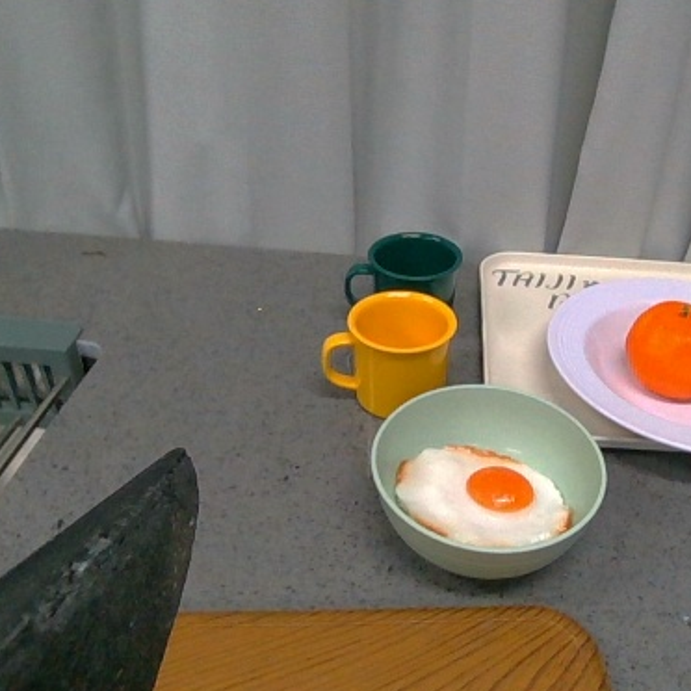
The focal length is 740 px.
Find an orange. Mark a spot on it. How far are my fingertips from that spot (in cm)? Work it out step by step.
Where the fingertips would meet: at (506, 476), depth ≈ 10.2 cm
Orange: at (678, 350), depth ≈ 54.1 cm
Forward = object depth − fingertip depth = 54.1 − 10.2 = 43.9 cm
Right of the fingertips ≈ 17.0 cm
Down from the fingertips ≈ -1.2 cm
Straight-line distance = √(forward² + right² + down²) = √(43.9² + 17.0² + (-1.2)²) = 47.1 cm
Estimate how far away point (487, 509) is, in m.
0.432
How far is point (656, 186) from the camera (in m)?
0.689
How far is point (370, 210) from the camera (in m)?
0.725
